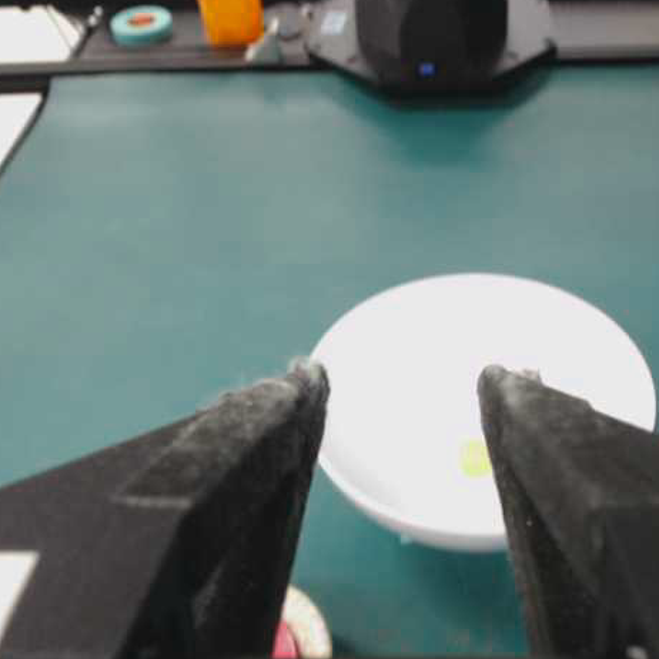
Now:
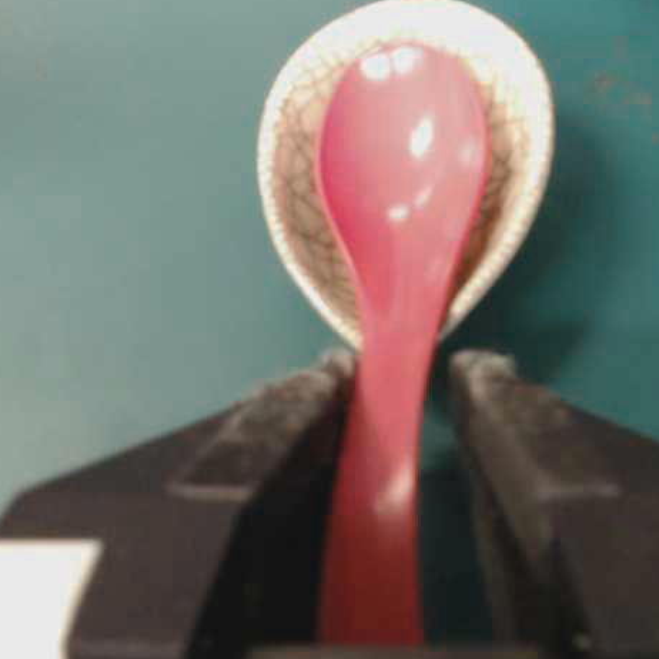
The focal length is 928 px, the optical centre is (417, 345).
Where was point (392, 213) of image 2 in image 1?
out of view
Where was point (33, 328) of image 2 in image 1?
out of view
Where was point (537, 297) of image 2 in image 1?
out of view
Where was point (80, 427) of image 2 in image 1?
out of view
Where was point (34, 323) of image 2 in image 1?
out of view
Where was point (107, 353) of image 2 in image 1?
out of view
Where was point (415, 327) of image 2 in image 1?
out of view
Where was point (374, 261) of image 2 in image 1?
out of view
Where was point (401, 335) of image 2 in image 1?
out of view
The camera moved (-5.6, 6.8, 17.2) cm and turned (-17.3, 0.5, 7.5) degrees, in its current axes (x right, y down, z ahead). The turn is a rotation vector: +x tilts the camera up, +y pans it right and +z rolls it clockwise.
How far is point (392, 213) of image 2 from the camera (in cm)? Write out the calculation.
Match in image 1: out of view, so can't triangulate
Depth by eye ~ 19.0 cm
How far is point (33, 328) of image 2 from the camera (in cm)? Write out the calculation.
Match in image 1: out of view, so can't triangulate
Depth by eye ~ 21.8 cm
